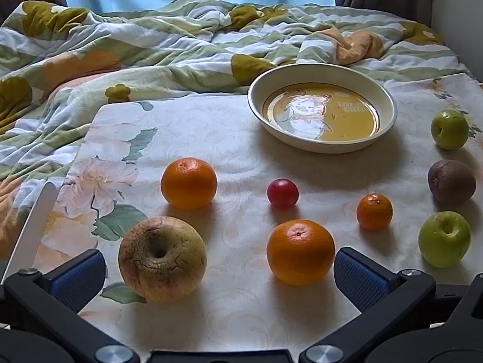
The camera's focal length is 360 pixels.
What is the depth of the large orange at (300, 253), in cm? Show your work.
True size ≈ 5.5 cm
Opposite edges: (300, 219), (300, 285)
Size in the image = 285 − 219 = 66 px
Distance from the camera = focal length × true size / size in the image = 360 × 5.5 / 66 = 30.0 cm
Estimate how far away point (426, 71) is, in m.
0.90
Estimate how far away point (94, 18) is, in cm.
106.0
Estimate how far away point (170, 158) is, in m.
0.43
